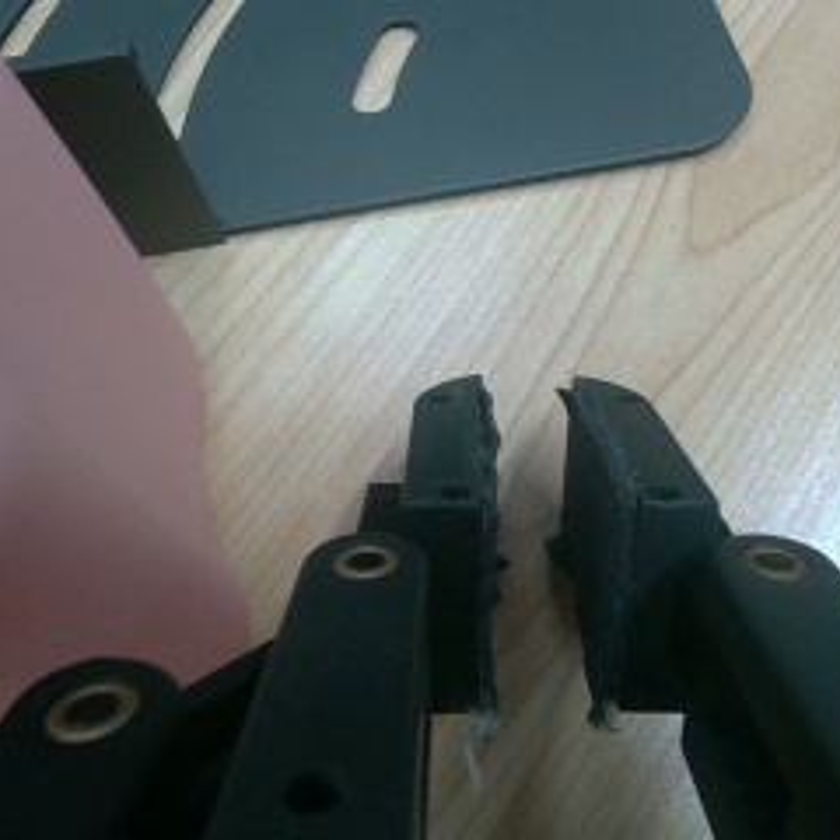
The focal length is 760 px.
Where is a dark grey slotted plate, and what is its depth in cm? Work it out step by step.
Position in the image: (551, 85)
Edges: (186, 125), (728, 35)
Apparent span = √((728 − 186)² + (125 − 35)²) = 549 px
Actual span ≈ 10.7 cm
Depth = focal length × actual span / apparent span = 760 × 10.7 / 549 = 14.8 cm
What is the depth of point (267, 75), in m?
0.152
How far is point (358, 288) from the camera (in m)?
0.130
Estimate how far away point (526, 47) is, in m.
0.150
